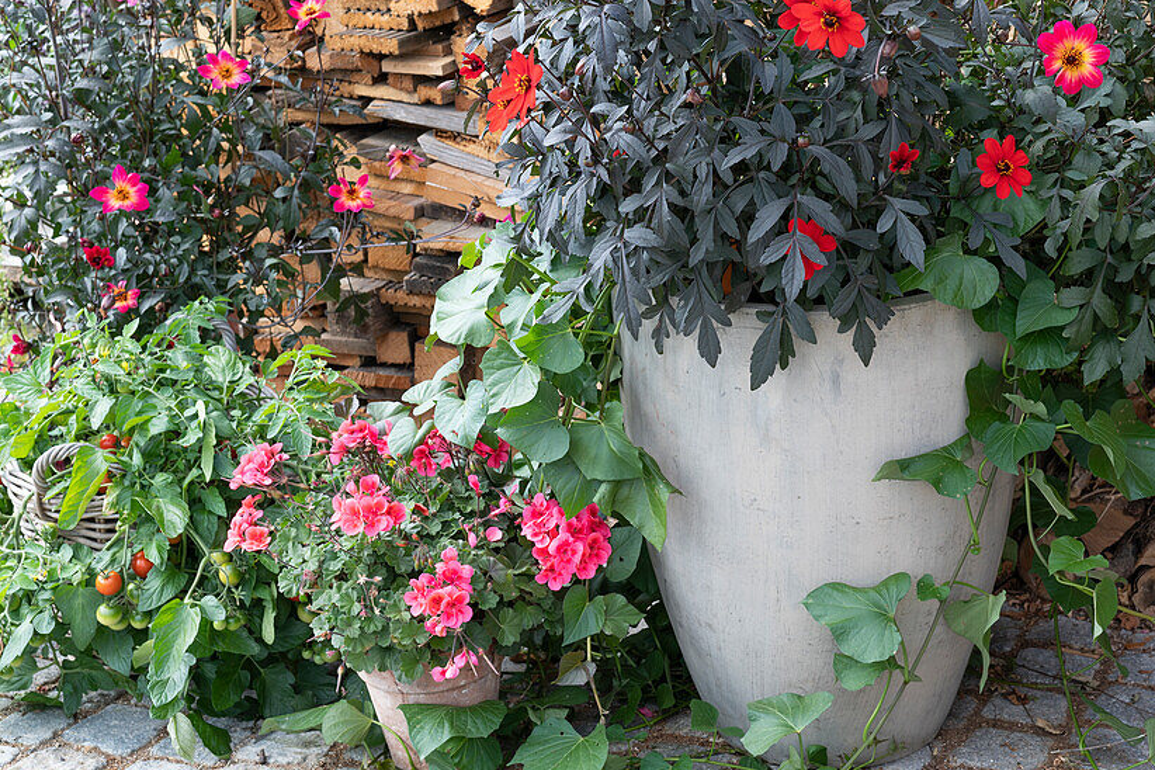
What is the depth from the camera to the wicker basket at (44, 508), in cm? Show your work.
Edges: (57, 444), (99, 550)
Actual size across the line of sight ~ 17.6 cm
Size in pixels = sqrt((99 - 57)**2 + (550 - 444)**2) = 114 px
Focal length ~ 1230 px
Distance from the camera = focal length * actual size / size in pixels = 1230 * 17.6 / 114 = 189.9 cm
